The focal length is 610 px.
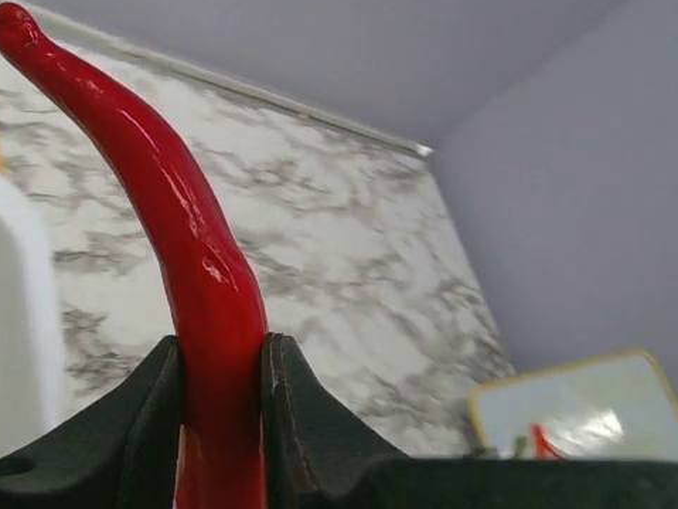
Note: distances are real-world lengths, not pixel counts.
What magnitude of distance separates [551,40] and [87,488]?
3.080ft

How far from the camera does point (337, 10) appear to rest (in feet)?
2.301

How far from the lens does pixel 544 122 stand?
928mm

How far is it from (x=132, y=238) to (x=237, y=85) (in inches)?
11.58

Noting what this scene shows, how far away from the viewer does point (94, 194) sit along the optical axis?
0.495 meters

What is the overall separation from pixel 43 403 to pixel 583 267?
772 millimetres

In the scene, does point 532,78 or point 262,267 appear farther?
point 532,78

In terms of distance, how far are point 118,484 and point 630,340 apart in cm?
84.9

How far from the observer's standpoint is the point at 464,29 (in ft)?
2.639

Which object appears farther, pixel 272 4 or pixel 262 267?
pixel 272 4

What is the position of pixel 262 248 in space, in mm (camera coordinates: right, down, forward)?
(-79, -6, 616)

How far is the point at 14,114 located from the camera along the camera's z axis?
0.476 metres

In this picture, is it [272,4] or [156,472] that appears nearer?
[156,472]

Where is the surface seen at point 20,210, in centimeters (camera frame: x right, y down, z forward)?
(-15.2, -2.1, 27.4)

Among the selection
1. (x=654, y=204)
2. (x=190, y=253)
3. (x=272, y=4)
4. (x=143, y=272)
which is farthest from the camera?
(x=654, y=204)

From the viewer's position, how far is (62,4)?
567 millimetres

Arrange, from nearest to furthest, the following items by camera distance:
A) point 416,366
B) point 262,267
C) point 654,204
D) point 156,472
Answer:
1. point 156,472
2. point 262,267
3. point 416,366
4. point 654,204

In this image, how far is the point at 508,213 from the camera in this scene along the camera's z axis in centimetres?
94.8

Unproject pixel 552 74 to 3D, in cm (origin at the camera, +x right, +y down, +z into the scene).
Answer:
(29.8, -25.5, 92.4)

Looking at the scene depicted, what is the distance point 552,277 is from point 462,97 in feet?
0.957

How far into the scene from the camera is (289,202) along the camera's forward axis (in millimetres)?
686

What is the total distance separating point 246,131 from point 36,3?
25.2 cm

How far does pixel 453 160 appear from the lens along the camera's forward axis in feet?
3.349
